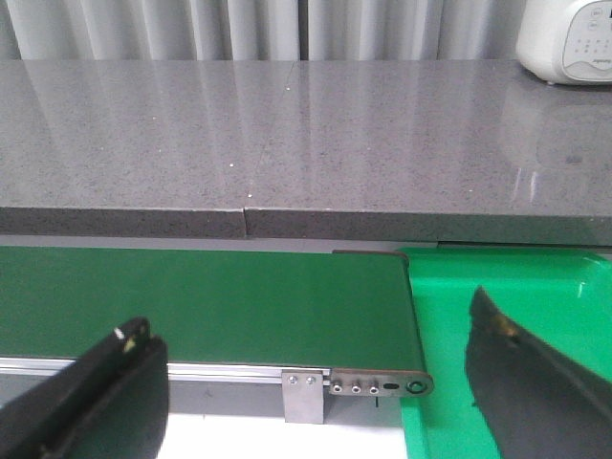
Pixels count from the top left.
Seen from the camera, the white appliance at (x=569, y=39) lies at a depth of 78.8 centimetres.
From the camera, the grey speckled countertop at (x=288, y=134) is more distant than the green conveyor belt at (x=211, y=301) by 27.8 centimetres.
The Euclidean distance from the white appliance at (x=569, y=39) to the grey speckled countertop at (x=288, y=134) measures 49.8 centimetres.
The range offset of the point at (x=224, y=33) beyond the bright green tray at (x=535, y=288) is 54.6 centimetres.
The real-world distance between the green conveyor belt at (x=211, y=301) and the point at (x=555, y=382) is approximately 38.8 centimetres.
